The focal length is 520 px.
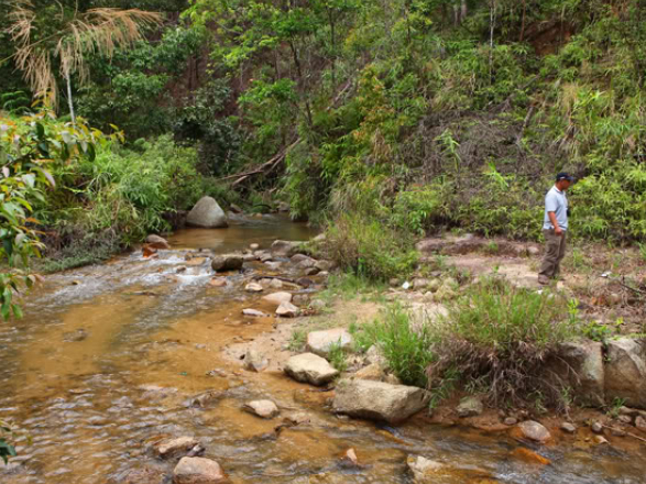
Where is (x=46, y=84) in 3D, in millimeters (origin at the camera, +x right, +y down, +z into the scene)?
(-7470, -4268, 14222)

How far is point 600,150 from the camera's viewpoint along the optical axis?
29.7 ft

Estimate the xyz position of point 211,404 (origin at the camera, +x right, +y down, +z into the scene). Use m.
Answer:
(-1.02, 1.49, 4.79)

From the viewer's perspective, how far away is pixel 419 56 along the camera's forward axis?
12.4 m

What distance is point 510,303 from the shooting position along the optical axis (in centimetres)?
494

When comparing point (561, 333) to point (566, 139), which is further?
point (566, 139)

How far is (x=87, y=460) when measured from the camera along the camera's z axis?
3.91 m

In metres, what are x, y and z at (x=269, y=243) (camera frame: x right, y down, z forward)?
(-1.25, 0.04, 12.13)

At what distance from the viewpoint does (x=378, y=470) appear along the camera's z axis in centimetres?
384

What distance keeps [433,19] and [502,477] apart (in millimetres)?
13317

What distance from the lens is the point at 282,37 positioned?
12.8 m

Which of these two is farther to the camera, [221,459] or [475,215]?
[475,215]

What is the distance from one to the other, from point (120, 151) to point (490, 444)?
42.6 feet

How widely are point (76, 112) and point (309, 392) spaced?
13.5 meters

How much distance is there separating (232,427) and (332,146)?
9059 mm

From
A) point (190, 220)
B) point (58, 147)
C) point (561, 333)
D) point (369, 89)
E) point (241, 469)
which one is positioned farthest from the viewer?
point (190, 220)

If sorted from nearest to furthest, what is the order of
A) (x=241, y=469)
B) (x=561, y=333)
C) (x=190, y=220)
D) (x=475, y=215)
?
1. (x=241, y=469)
2. (x=561, y=333)
3. (x=475, y=215)
4. (x=190, y=220)

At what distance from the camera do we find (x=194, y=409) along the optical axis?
468 centimetres

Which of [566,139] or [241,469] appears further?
[566,139]

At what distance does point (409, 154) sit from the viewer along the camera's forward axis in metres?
11.1

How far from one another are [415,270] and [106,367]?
4650 mm

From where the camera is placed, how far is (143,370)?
553 cm

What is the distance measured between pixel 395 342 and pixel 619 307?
2.54m
